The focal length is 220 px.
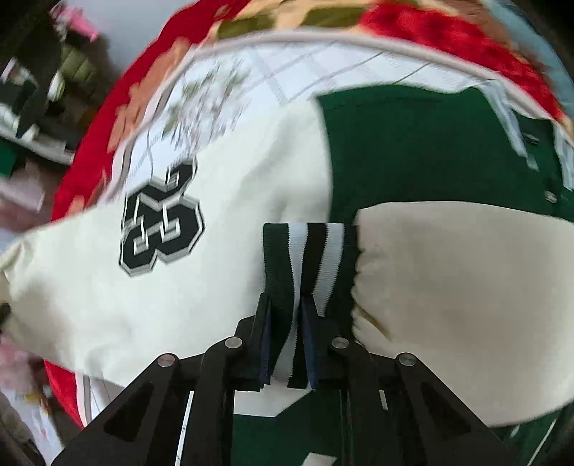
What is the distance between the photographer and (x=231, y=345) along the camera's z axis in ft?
0.232
